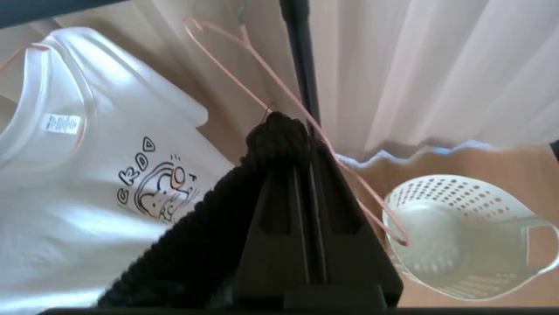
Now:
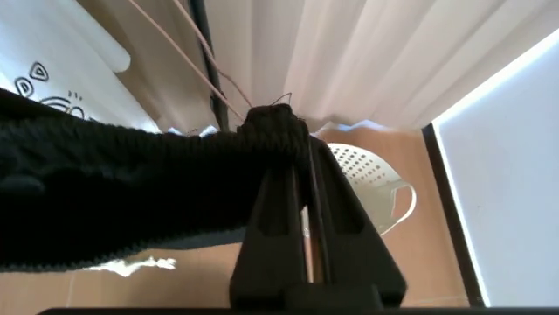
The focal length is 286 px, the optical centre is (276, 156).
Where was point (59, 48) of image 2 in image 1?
[164, 121]
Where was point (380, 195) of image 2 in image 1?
[504, 232]
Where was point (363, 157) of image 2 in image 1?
[476, 188]
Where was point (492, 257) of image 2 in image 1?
out of view
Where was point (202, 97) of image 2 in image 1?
hidden
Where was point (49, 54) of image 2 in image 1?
[156, 128]
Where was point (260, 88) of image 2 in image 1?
[347, 120]
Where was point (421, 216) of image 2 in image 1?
out of view
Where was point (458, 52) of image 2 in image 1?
out of view
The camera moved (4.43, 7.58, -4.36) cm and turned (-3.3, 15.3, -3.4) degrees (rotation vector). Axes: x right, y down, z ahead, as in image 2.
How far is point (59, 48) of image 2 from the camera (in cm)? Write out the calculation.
Same point in image 1: (164, 121)
Lens distortion: small
With the camera's turn undone = (164, 121) rotated by (3.3, -15.3, 3.4) degrees = (65, 87)
Parallax in y = 87 - 48 = 39 px
Pixels from centre = 87 - 156 = -69 px
Depth = (focal length * move down - pixels from centre * move ahead) / parallax = (286 * 7.58 - (-69) * (-4.36)) / 39 = (2167.88 - 300.84) / 39 = 1867.04 / 39 = 47.9 cm
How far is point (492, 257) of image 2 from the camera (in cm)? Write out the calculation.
Same point in image 1: out of view, so can't triangulate
Depth by eye ≈ 112.0 cm
